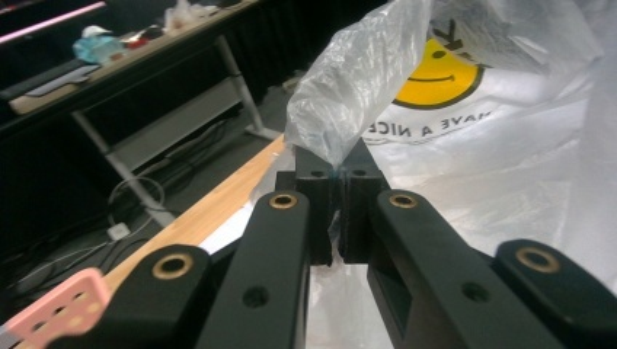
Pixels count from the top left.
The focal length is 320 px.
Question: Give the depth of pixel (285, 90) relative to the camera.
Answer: I'd estimate 228.7 centimeters.

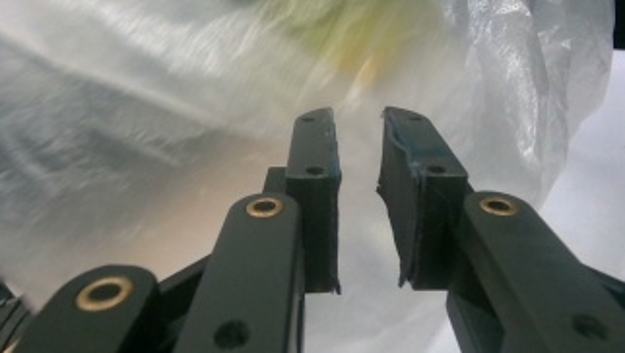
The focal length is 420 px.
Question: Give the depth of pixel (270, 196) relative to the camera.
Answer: I'd estimate 8.2 centimeters.

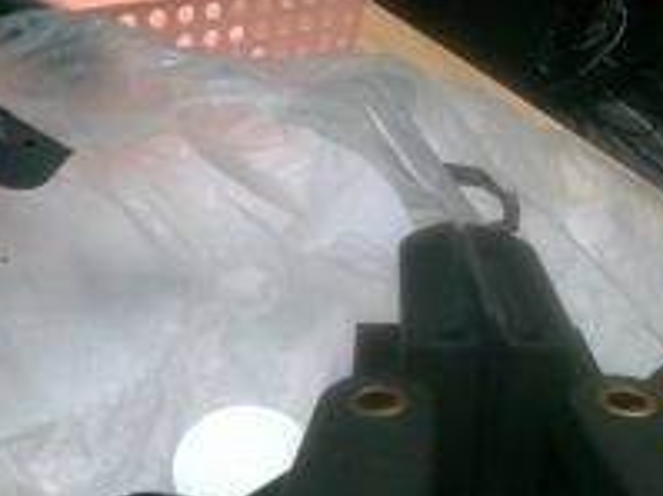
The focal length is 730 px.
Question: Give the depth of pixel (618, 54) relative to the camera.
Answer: I'd estimate 187.6 centimeters.

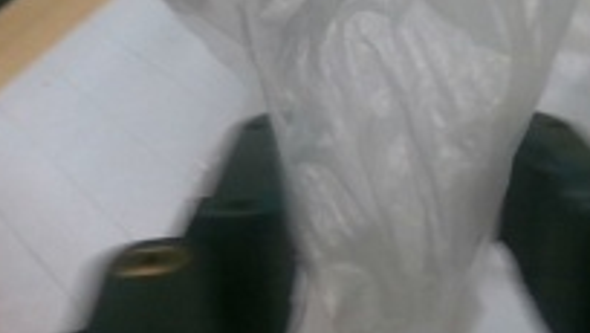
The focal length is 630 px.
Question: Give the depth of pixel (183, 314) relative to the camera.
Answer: I'd estimate 7.1 centimeters.

